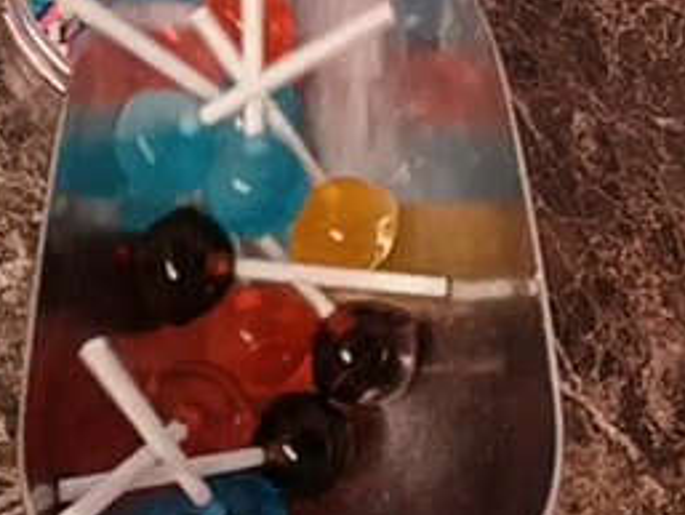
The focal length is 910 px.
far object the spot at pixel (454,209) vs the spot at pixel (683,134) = the spot at pixel (683,134)
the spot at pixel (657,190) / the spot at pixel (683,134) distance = 2.5 cm
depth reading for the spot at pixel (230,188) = 11.4 cm
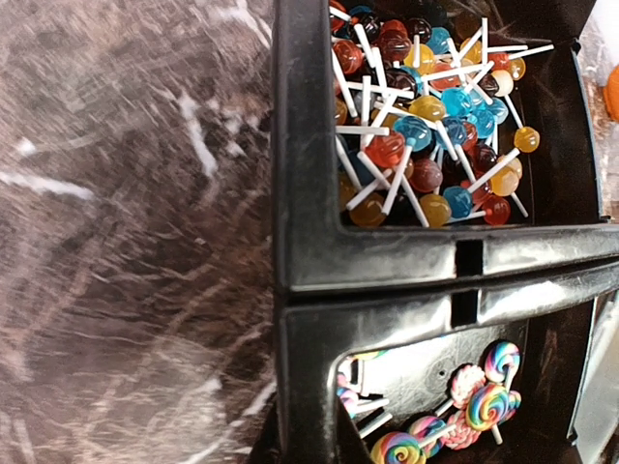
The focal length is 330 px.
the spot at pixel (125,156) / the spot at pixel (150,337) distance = 8.0 cm
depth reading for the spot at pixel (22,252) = 11.0 cm
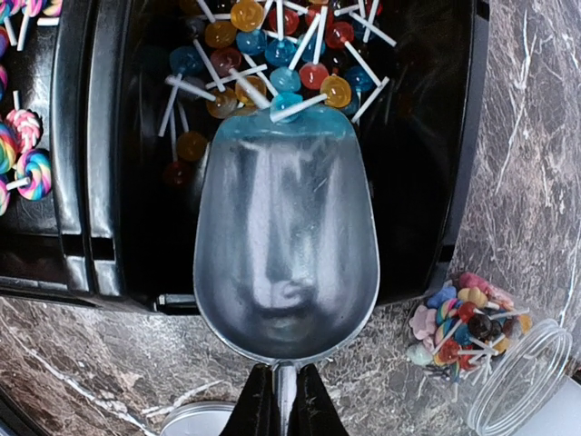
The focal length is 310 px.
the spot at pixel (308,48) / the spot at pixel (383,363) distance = 22.1 cm
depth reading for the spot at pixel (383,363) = 21.6 cm
